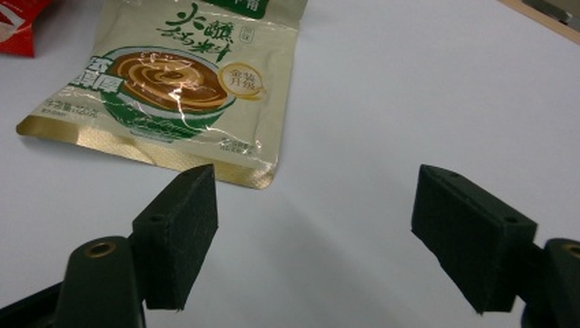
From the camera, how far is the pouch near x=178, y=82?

Approximately 15.6 cm

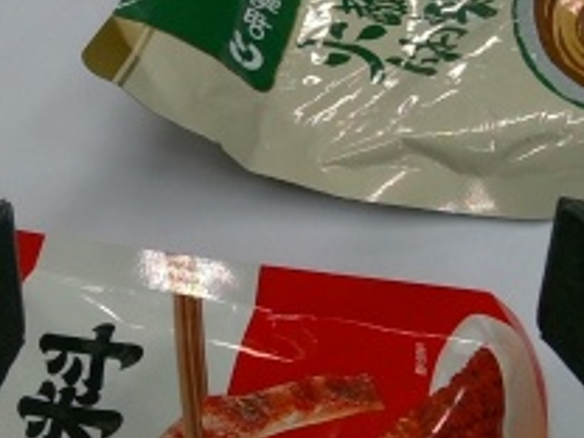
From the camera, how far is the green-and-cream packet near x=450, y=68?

Approximately 17.0 cm

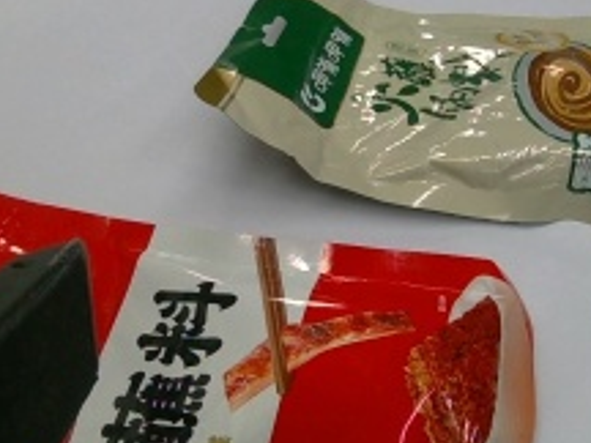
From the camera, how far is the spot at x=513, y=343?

Approximately 15.9 cm

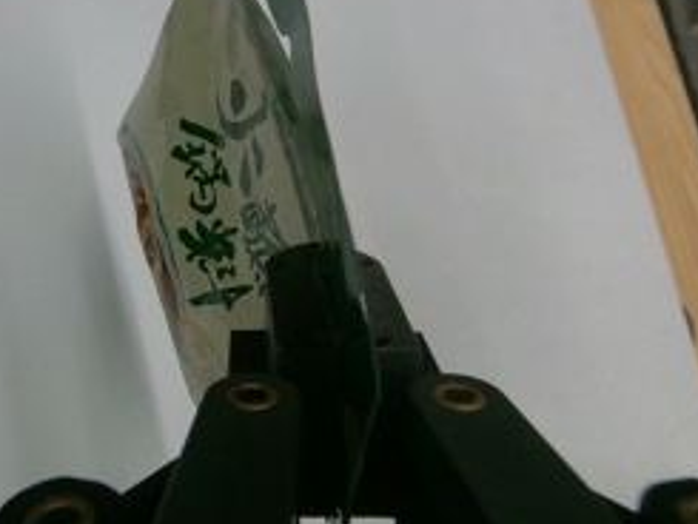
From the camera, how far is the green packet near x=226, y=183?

Approximately 13.7 cm

